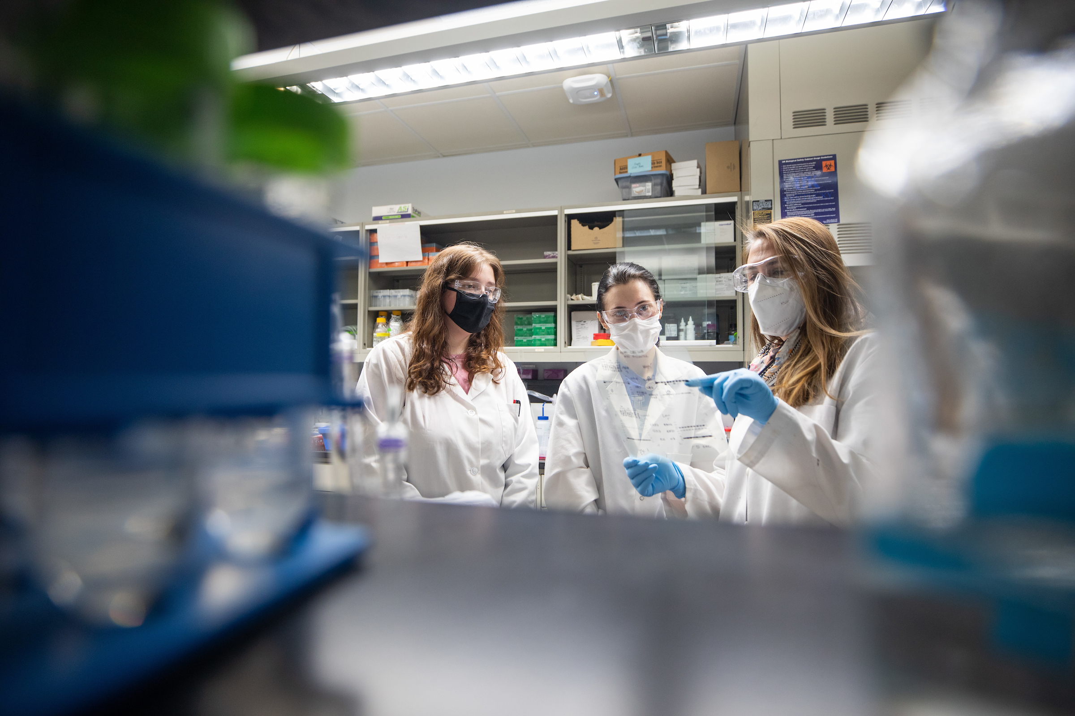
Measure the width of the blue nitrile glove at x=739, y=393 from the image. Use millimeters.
96 mm
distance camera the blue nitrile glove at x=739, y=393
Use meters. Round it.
1.17 m
